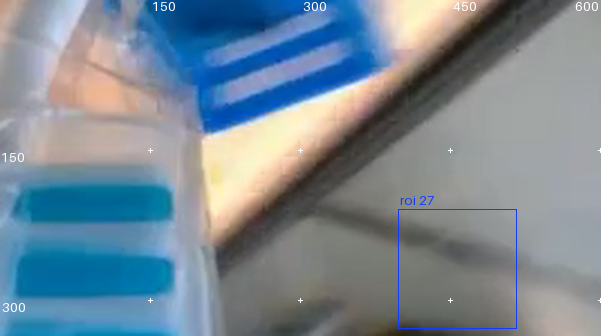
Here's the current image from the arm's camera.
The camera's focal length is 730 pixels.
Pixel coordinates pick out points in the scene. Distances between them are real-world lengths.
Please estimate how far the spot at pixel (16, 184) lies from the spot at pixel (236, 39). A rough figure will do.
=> The estimated distance from the spot at pixel (236, 39) to the spot at pixel (16, 184) is 14 inches.
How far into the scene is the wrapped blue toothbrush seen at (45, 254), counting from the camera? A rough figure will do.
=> The camera depth at the wrapped blue toothbrush seen at (45, 254) is 3 inches.
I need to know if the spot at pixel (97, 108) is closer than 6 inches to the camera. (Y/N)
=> Y
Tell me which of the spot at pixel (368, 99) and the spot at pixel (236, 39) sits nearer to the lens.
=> The spot at pixel (368, 99) and the spot at pixel (236, 39) differ in depth, and the closer of them is the spot at pixel (236, 39).
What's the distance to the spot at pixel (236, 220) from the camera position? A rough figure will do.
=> The picture puts the spot at pixel (236, 220) at a depth of 23 inches.
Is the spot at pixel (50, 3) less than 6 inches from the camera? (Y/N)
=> Y
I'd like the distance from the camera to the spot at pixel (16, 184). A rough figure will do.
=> Seen from the camera, the spot at pixel (16, 184) lies at a depth of 3 inches.
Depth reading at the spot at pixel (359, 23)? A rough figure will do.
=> The spot at pixel (359, 23) lies at roughly 15 inches from the camera.
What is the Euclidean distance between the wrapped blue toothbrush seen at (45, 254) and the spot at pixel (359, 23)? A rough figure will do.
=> The wrapped blue toothbrush seen at (45, 254) and the spot at pixel (359, 23) sit about 13 inches from each other.
